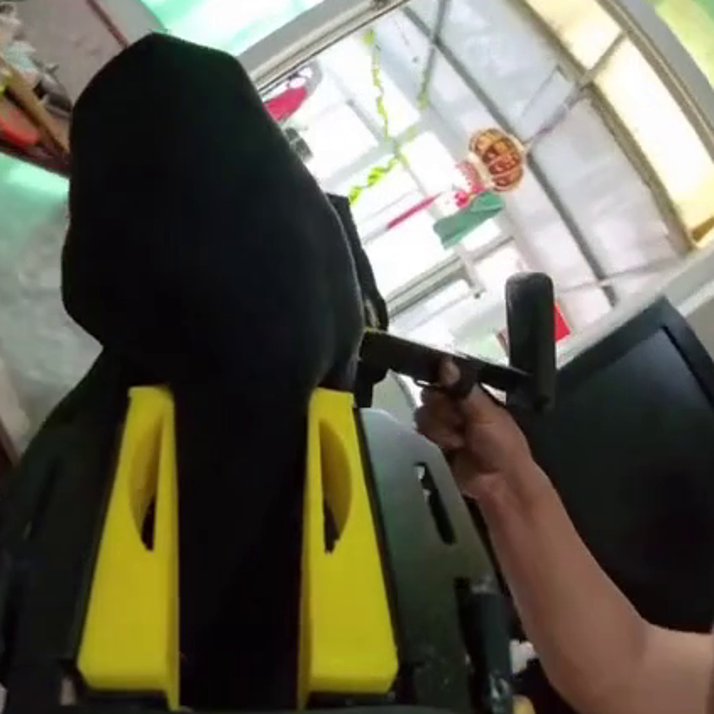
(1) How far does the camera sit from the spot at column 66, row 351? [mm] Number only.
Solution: 400
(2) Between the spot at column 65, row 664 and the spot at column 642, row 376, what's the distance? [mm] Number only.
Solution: 1002
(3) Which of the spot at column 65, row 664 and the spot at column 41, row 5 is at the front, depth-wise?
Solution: spot at column 65, row 664
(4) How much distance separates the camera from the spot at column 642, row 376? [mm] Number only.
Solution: 856
